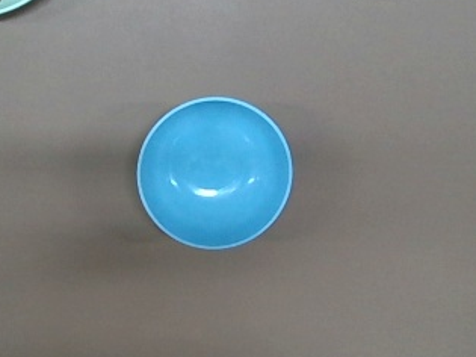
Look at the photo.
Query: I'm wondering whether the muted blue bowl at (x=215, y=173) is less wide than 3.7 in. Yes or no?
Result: No.
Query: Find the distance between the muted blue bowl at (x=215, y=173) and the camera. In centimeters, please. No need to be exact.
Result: I'd say 54 cm.
